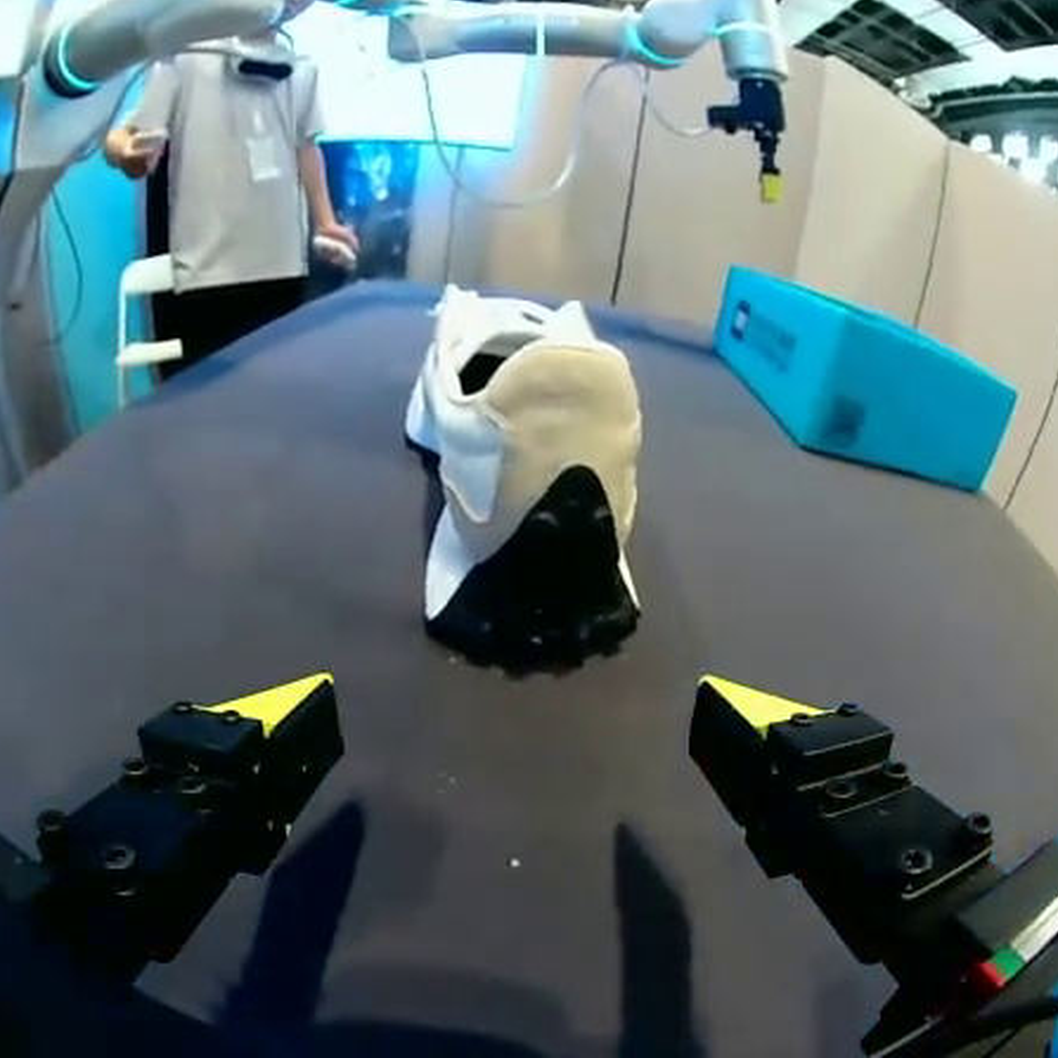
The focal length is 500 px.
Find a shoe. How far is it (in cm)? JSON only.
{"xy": [524, 413], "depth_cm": 15.3}
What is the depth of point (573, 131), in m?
1.546
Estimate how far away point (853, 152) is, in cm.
121.6
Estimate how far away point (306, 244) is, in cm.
109.6
